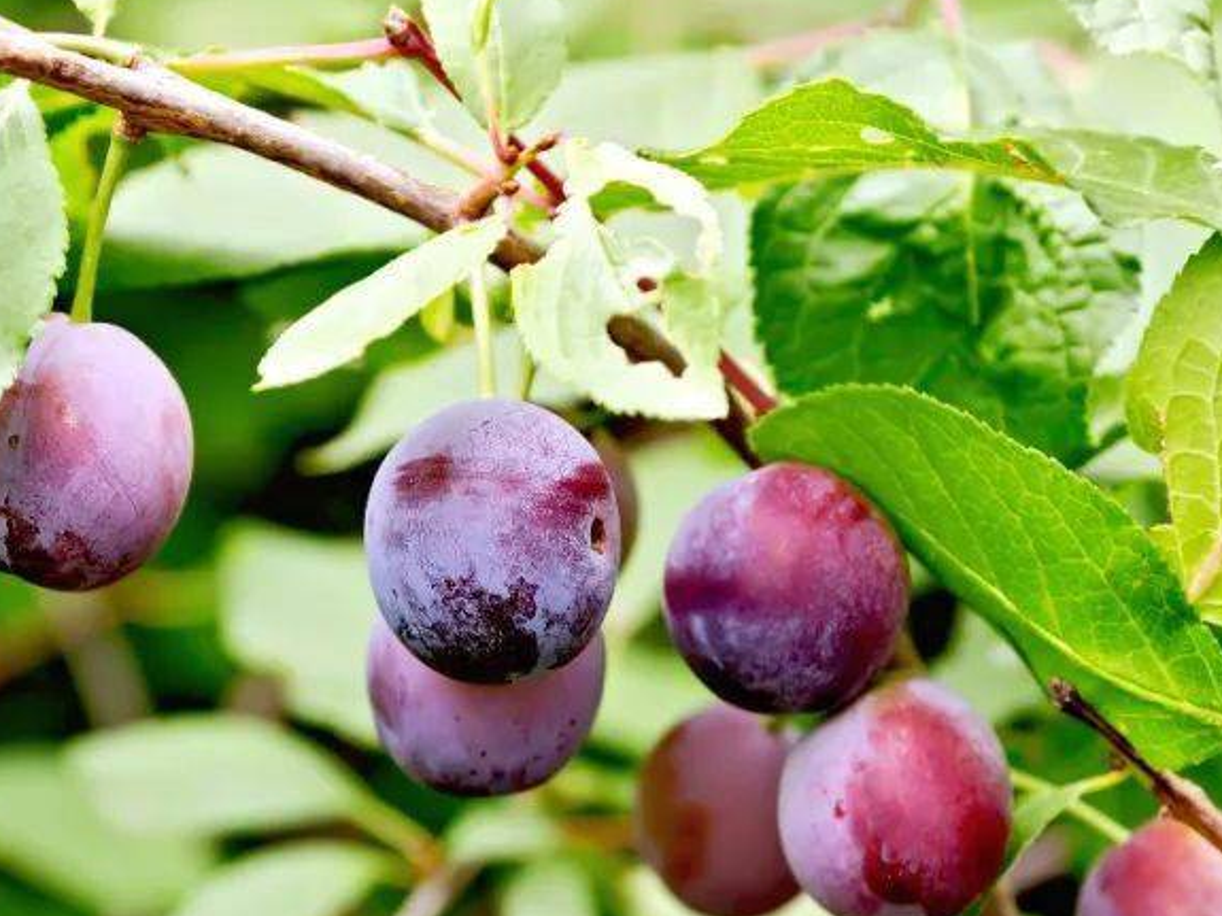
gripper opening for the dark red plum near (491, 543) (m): 0.029
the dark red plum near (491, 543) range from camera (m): 0.364
